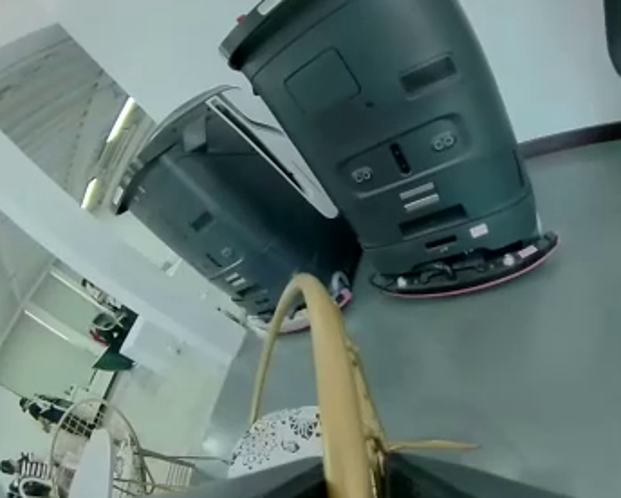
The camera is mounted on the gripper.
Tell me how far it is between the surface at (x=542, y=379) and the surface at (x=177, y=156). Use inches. approx. 53.2 inches
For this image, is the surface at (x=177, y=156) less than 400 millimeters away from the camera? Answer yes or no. no
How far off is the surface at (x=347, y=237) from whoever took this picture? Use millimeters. approx. 1440 millimeters
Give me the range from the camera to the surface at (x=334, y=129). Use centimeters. approx. 71.6 centimeters
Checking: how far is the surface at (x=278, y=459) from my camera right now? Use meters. approx. 0.340 meters
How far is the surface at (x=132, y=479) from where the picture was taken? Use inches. approx. 22.0 inches
